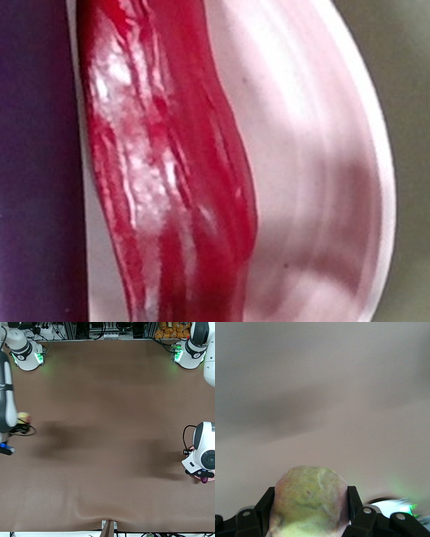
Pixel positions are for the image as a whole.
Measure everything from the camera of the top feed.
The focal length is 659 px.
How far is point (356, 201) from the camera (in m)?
0.162
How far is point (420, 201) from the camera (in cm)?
17.5
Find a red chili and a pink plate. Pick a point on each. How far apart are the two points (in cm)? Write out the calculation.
Red chili: pixel (166, 184), depth: about 14.3 cm
Pink plate: pixel (331, 125), depth: about 15.4 cm
Difference across the image: about 3.9 cm
Depth difference = 15.4 - 14.3 = 1.1 cm
Straight-line distance = sqrt(difference across the image^2 + depth difference^2) = sqrt(3.9^2 + 1.1^2) = 4.1 cm
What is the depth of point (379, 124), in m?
0.142
